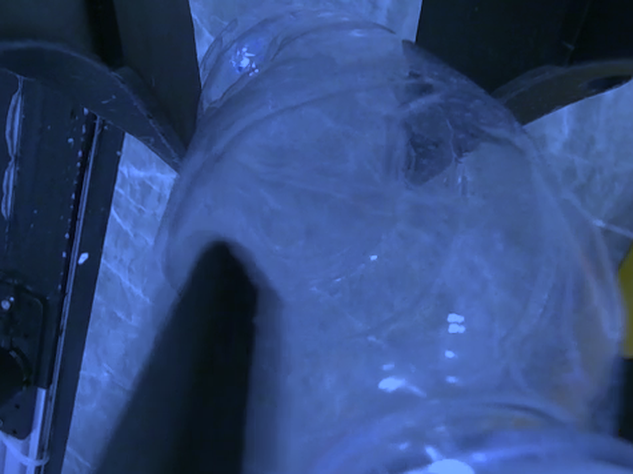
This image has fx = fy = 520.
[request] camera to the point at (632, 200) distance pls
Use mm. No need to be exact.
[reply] 368 mm
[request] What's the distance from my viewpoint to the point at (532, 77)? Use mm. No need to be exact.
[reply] 80 mm
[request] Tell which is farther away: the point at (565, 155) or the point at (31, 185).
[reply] the point at (31, 185)
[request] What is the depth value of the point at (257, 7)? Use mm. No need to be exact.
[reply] 367 mm
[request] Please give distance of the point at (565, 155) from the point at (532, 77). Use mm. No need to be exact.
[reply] 318 mm
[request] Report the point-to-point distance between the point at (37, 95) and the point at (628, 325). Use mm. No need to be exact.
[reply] 467 mm
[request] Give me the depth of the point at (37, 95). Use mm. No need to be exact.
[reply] 422 mm
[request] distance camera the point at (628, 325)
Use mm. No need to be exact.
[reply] 327 mm
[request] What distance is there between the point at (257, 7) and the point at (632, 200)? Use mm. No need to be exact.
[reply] 291 mm
